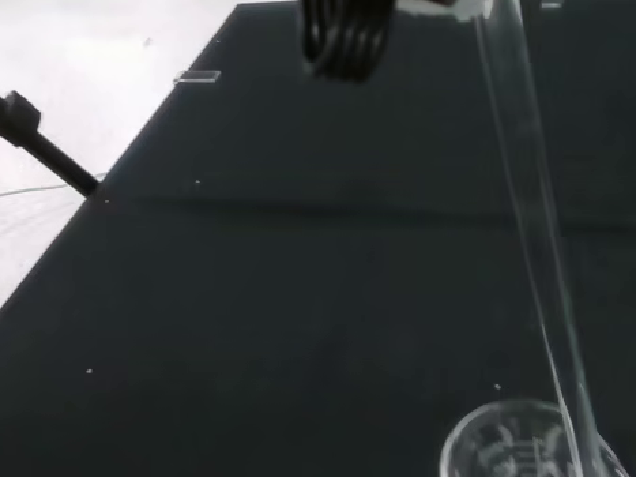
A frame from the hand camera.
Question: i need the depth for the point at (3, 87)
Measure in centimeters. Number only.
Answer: 252.3

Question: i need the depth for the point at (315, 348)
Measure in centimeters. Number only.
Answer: 53.1

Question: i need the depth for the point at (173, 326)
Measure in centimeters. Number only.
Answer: 57.3

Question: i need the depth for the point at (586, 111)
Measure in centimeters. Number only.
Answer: 64.8

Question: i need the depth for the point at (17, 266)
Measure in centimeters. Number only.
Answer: 182.6

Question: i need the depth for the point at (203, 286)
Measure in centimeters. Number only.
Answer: 59.5

